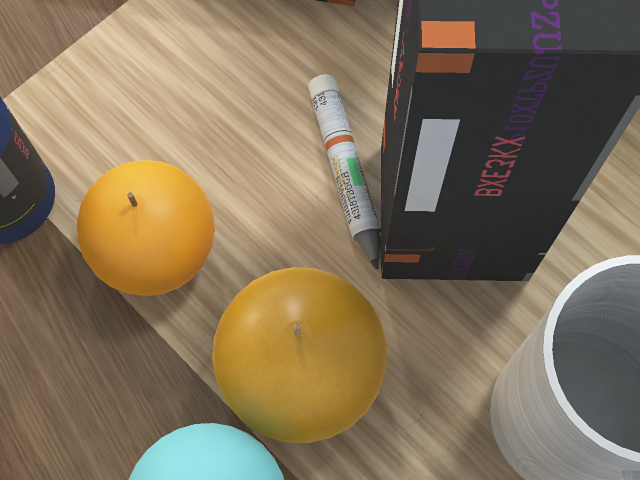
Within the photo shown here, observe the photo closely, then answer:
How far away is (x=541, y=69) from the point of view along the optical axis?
10.72 inches

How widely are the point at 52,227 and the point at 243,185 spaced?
0.095m

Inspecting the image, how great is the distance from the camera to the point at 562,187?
35.0 cm

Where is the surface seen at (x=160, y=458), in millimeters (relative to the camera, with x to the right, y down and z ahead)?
(-62, 84, 370)

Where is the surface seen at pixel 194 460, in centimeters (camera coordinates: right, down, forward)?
(-4.8, 8.4, 36.4)

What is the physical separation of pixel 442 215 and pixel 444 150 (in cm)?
5.9

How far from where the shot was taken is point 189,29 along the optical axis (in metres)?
0.504

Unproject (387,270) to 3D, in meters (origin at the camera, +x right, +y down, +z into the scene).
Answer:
(0.031, 0.014, 0.443)

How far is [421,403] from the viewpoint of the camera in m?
0.434

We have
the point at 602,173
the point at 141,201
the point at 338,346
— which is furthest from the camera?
the point at 602,173

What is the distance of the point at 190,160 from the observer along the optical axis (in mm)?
477

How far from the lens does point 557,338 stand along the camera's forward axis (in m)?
0.432

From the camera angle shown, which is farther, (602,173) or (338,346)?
(602,173)

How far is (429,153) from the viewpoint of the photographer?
325mm

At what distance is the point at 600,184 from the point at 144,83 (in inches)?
9.28

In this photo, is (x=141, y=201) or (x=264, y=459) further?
(x=141, y=201)

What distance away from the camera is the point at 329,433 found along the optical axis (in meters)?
0.390

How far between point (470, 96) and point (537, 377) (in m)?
0.108

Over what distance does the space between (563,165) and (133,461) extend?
22.9 centimetres

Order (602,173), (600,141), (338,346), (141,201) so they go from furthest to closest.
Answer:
(602,173)
(141,201)
(338,346)
(600,141)

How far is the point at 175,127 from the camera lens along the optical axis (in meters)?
0.484

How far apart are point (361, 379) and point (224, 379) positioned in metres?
0.056
